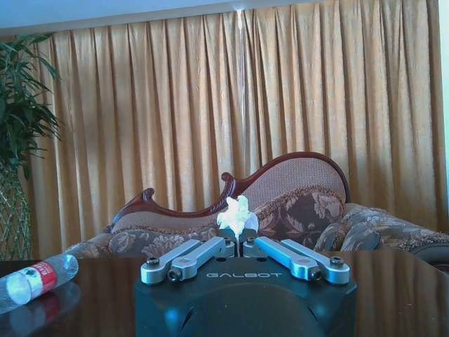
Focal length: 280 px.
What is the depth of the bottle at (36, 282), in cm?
55.1
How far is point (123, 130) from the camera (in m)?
2.515
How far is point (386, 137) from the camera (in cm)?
232.4
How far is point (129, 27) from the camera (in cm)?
246.9
